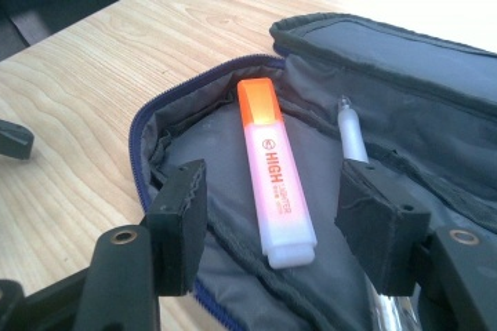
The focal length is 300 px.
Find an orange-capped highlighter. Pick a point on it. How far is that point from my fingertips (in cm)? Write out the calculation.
Where the fingertips would meet: pixel (271, 182), depth ≈ 11.2 cm
Orange-capped highlighter: pixel (286, 229), depth ≈ 13.8 cm
Ahead = object depth - fingertip depth = 13.8 - 11.2 = 2.6 cm
Right of the fingertips ≈ 0.9 cm
Down from the fingertips ≈ 2.3 cm
Total distance = √(ahead² + right² + down²) = √(2.6² + 0.9² + 2.3²) = 3.6 cm
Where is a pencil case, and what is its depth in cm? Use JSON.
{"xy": [445, 97], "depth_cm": 14.9}
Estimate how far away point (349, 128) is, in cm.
16.6
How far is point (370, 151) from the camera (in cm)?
17.3
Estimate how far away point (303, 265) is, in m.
0.138
